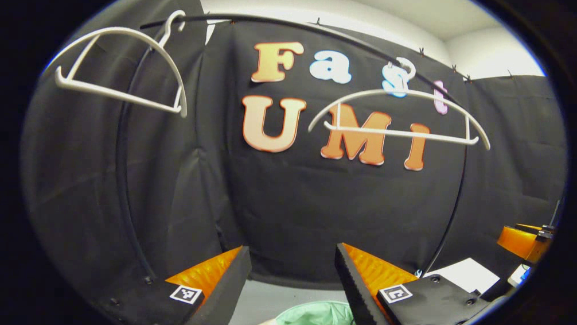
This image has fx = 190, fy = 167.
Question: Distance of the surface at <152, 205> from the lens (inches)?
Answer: It's 22.4 in away.

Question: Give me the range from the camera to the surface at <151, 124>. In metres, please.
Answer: The camera is 0.549 m from the surface at <151, 124>.

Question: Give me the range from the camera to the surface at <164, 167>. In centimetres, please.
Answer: Roughly 65.9 cm.

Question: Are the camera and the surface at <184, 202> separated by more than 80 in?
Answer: no

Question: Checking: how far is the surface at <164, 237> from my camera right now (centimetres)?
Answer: It's roughly 60.8 cm from the lens.

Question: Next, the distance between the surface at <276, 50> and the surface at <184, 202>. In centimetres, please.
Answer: Around 103.2 cm, point to point.

